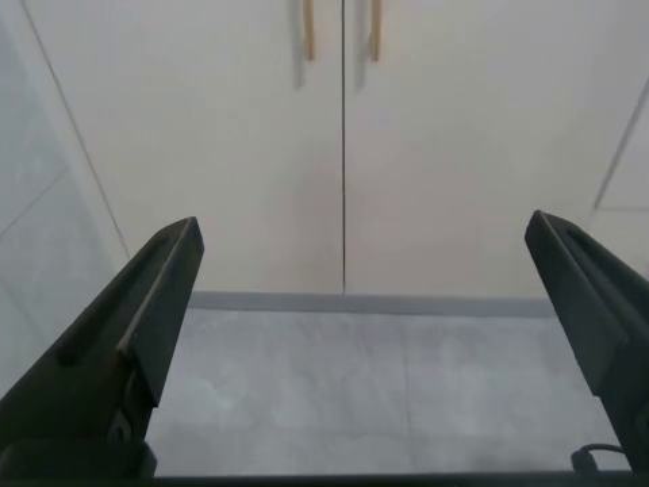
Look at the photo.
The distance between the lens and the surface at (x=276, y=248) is 82 cm.
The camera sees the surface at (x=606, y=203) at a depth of 70 cm.
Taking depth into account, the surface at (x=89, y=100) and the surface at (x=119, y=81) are 6 cm apart.
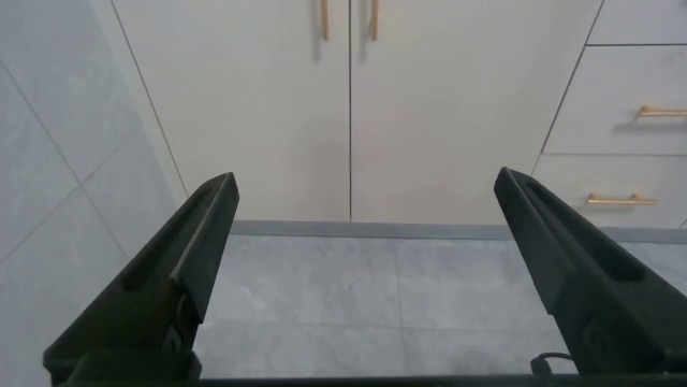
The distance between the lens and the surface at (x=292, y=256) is 99 cm.
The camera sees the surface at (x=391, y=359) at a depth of 74 cm.
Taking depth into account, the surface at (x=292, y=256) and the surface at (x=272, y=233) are 11 cm apart.
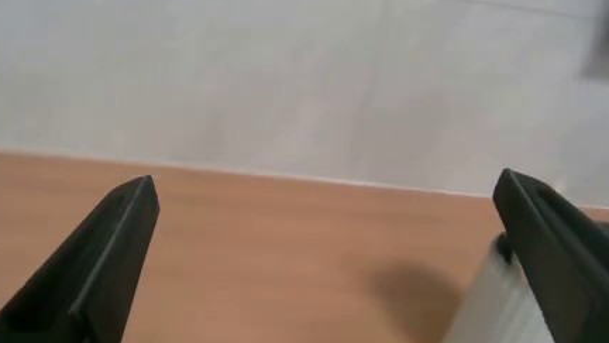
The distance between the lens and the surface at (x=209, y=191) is 87 cm.
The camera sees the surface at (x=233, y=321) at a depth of 60 cm.
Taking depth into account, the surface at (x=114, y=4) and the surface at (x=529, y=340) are 82 cm apart.
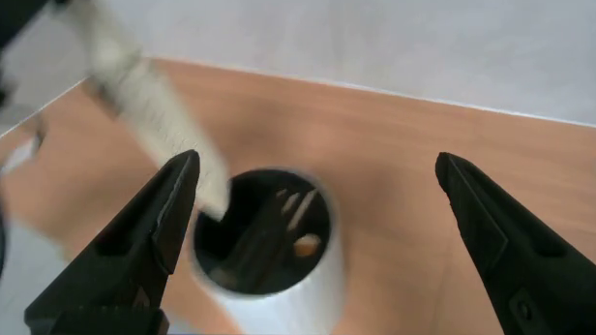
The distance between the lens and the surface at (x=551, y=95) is 56 cm.
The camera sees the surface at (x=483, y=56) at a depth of 57 cm.
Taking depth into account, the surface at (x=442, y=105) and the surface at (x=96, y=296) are 71 cm apart.
